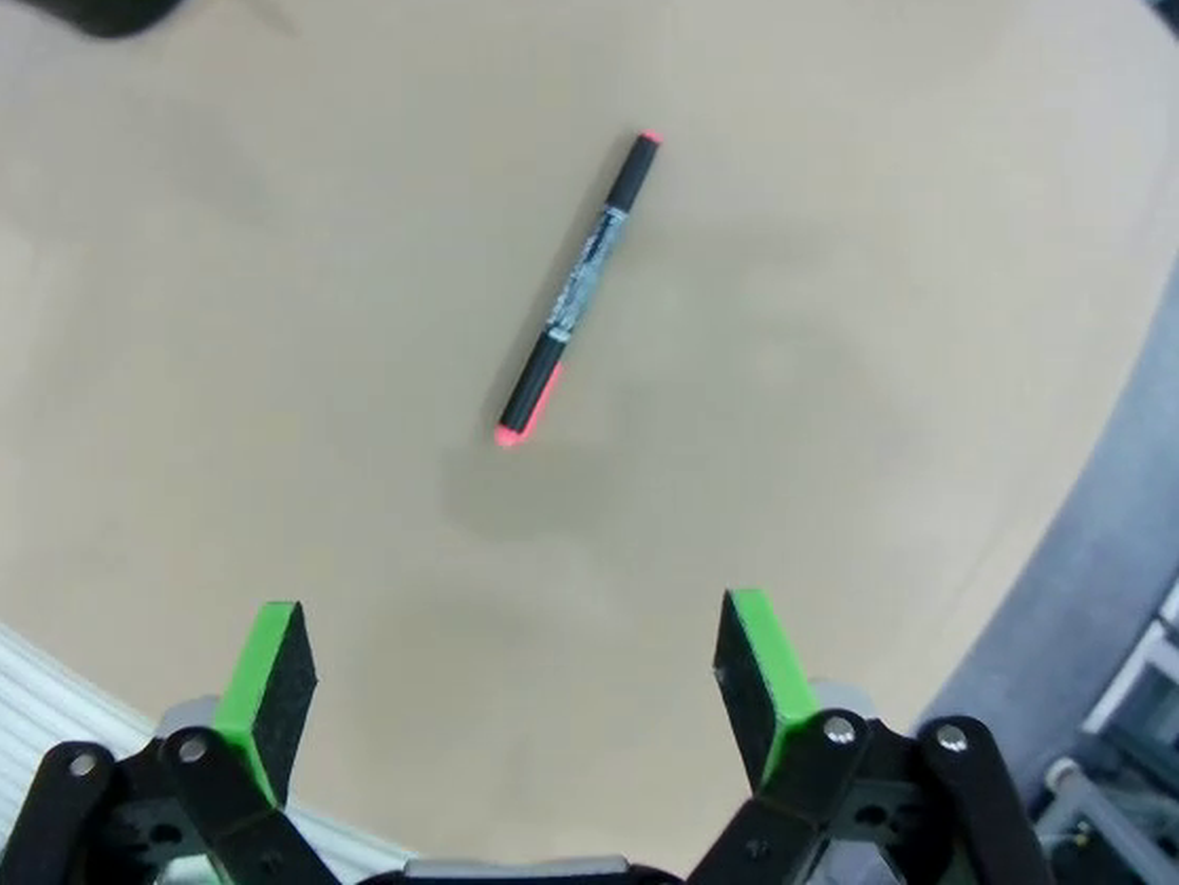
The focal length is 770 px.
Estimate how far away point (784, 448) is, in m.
0.316
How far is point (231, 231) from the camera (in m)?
0.298
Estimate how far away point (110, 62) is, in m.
0.282
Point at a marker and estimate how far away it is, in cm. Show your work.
Position in the image: (541, 368)
Edges: (505, 447), (653, 134)
Size in the image = √((653 − 505)² + (447 − 134)²) = 346 px
Physical size ≈ 13.7 cm
Depth = focal length × physical size / size in the image = 770 × 13.7 / 346 = 30.5 cm
